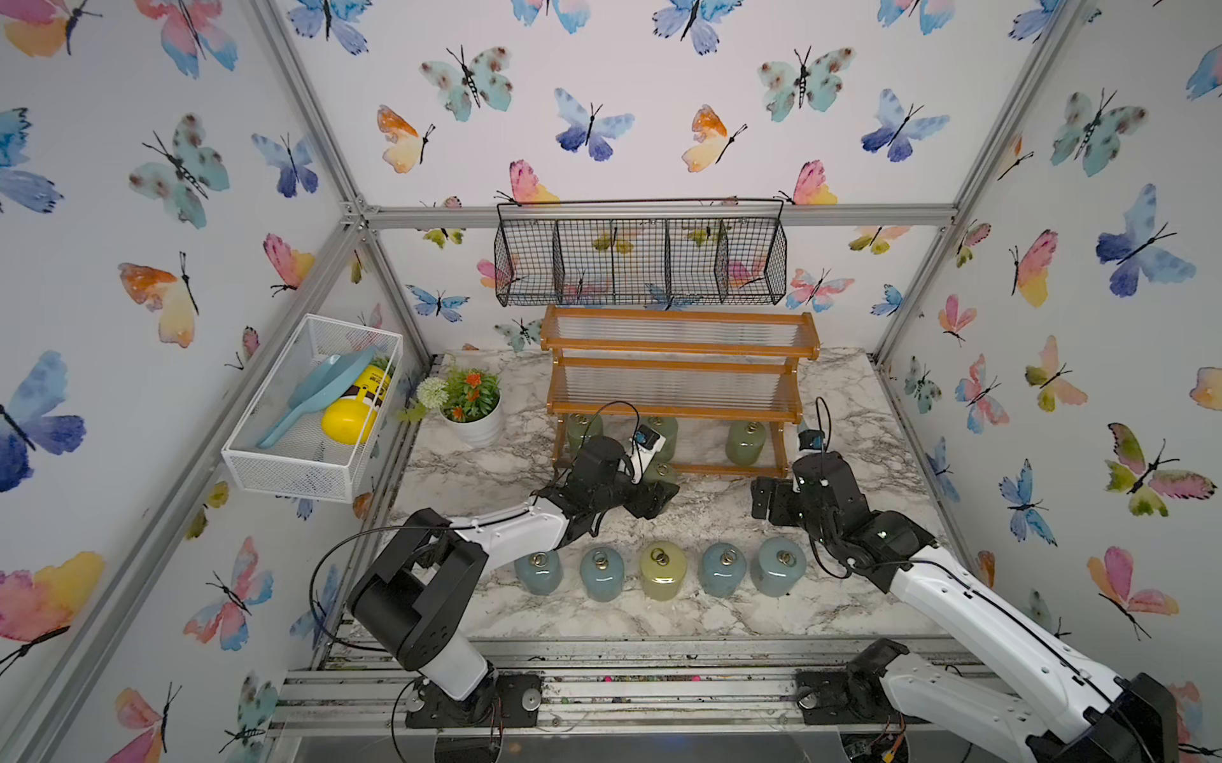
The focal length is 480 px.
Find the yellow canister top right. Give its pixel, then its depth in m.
(664, 568), 0.805 m
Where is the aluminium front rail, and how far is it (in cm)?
(663, 685), 77.8 cm
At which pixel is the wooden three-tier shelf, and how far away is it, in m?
(718, 391), 1.165 m
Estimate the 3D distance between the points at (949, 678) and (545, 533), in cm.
52.9
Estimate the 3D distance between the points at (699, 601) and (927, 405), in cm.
69.7
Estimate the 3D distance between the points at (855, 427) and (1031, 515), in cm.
36.0
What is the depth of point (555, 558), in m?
0.833
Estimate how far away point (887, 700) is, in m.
0.638
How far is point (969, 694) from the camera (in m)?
0.557
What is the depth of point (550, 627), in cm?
82.9
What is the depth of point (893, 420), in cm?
111.0
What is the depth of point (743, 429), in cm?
96.8
